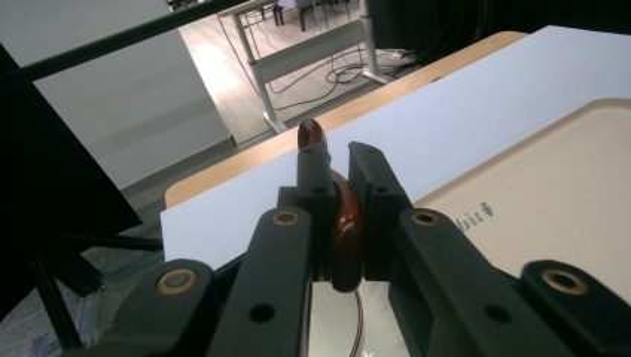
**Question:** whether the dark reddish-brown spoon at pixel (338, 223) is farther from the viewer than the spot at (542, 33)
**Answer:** no

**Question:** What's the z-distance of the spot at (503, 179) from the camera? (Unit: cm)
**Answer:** It's about 36cm away.

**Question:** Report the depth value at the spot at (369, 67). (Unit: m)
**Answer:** 2.26m from the camera.

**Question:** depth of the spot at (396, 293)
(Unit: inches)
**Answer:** It's roughly 3in from the lens.

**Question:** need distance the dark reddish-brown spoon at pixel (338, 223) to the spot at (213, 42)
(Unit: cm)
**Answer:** The distance is about 472cm.

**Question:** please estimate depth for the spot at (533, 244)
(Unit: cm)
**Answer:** Close to 30cm.

